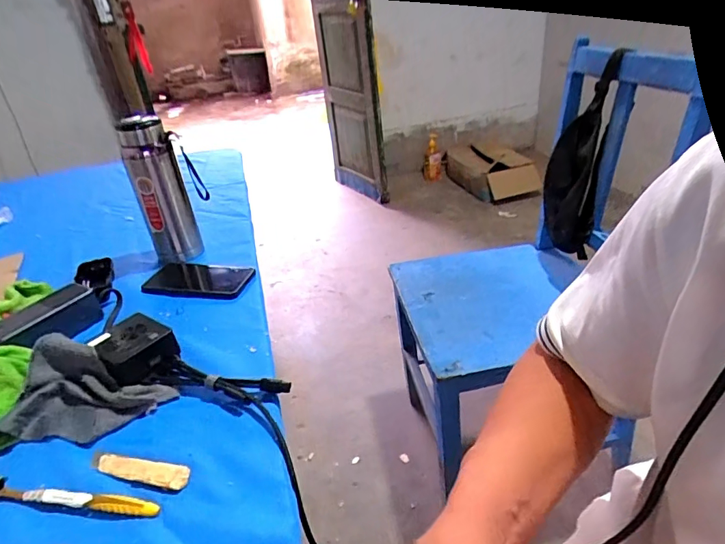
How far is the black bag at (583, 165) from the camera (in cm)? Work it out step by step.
Edges: (622, 47), (578, 259)
True size ≈ 42.5 cm
Size in the image = √((622 − 578)² + (259 − 47)²) = 217 px
Focal length ≈ 460 px
Distance = focal length × true size / size in the image = 460 × 42.5 / 217 = 90.1 cm
